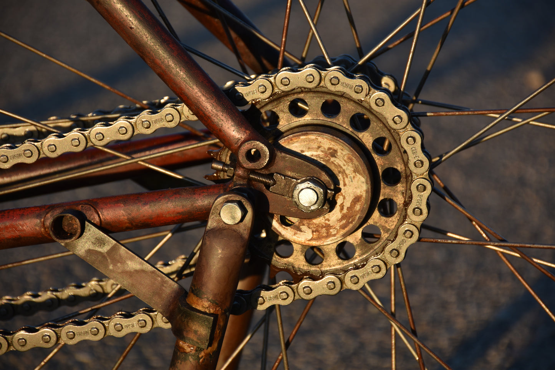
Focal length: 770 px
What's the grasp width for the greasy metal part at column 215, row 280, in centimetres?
2.3 cm
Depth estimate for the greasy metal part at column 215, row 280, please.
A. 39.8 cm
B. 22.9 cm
A.
